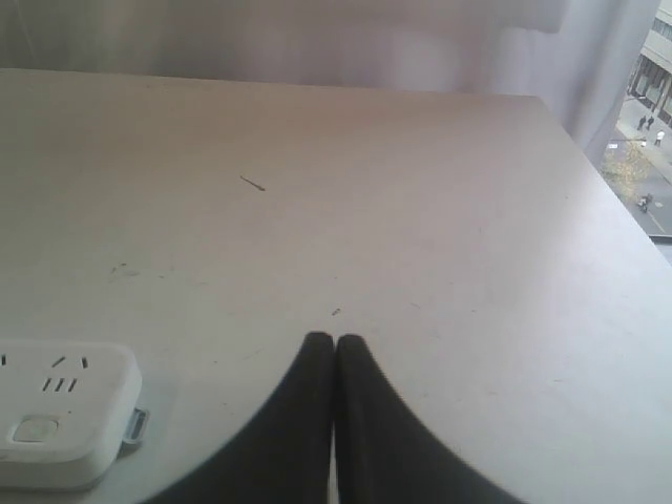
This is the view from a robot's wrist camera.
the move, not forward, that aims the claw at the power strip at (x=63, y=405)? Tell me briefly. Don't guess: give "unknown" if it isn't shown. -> 4.8 inches to the left and 3.4 inches down should do it.
